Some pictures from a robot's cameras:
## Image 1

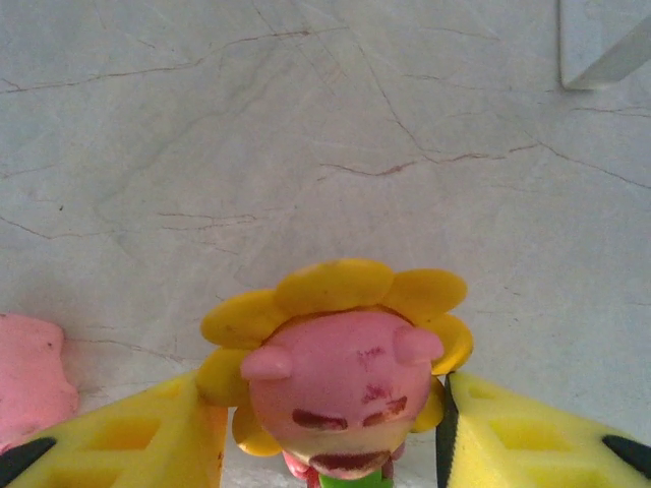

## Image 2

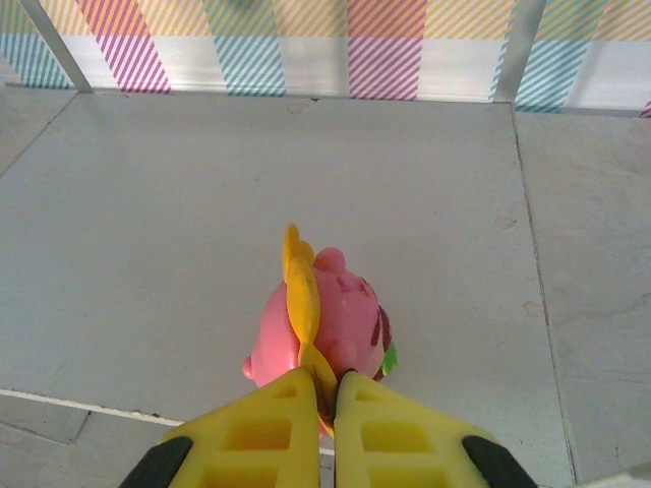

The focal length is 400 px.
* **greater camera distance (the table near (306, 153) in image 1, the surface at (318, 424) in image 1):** The table near (306, 153) in image 1.
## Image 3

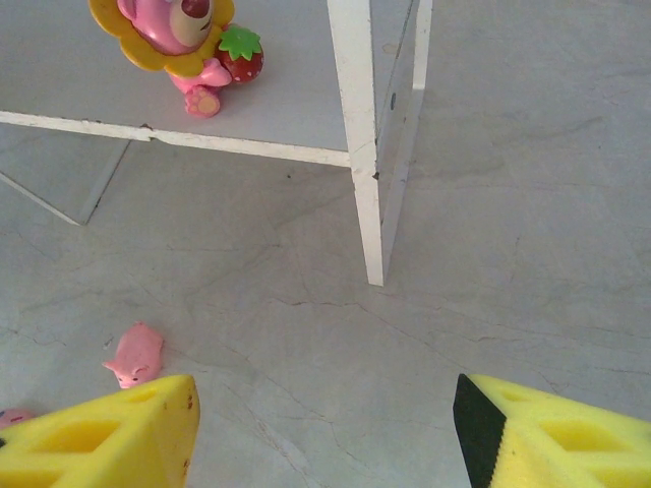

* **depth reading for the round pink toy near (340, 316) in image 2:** 3.9 in.
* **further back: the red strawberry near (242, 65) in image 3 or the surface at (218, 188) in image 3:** The surface at (218, 188) in image 3.
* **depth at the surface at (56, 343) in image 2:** 6.4 in.
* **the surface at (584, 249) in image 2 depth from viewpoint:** 14.1 in.
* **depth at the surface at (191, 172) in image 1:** 5.0 in.
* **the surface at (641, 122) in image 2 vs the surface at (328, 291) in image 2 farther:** The surface at (641, 122) in image 2.
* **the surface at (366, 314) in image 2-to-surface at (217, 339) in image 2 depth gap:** 2.1 in.
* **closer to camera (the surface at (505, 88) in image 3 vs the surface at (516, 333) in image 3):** The surface at (516, 333) in image 3.
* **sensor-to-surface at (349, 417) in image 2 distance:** 2.7 in.
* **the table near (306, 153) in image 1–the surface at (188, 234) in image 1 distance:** 1.8 in.
